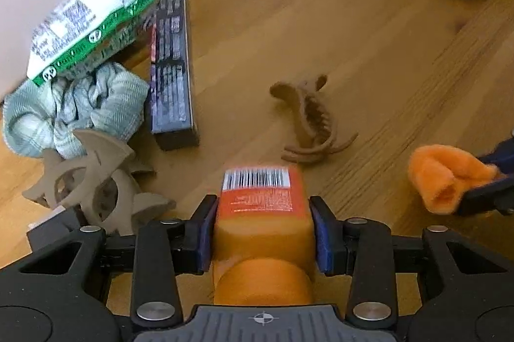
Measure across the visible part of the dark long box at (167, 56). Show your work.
Physical span ≈ 2.5 cm
Edge pixels: (149, 58), (189, 55)
Apparent span = √((189 - 149)² + (58 - 55)²) = 40 px
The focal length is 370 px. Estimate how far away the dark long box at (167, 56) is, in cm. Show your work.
Distance from the camera = focal length × physical span / apparent span = 370 × 2.5 / 40 = 23.1 cm
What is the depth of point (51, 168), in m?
0.177
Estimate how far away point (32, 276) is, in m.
0.065
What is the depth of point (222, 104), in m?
0.228
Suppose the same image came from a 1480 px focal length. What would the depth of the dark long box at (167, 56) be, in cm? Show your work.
Distance from the camera = focal length × physical span / apparent span = 1480 × 2.5 / 40 = 92.5 cm
